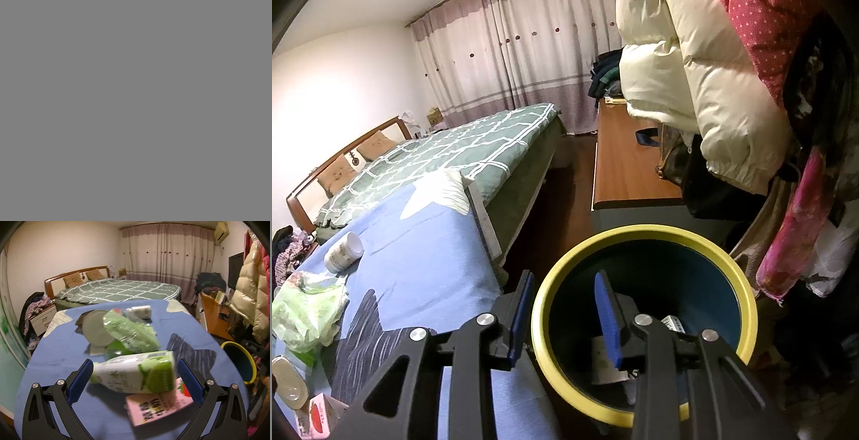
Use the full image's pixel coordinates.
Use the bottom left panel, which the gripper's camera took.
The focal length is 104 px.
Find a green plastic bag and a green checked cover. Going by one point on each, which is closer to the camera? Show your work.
Green plastic bag: pixel (130, 334), depth ≈ 19.4 cm
Green checked cover: pixel (118, 289), depth ≈ 155.5 cm
Depths: 19.4 < 155.5
Answer: green plastic bag
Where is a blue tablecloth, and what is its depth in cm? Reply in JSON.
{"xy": [55, 355], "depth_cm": 22.4}
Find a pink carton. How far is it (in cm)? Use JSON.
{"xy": [158, 408], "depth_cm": 10.7}
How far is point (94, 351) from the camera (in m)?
0.245
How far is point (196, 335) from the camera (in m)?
0.289
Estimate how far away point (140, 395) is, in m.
0.124
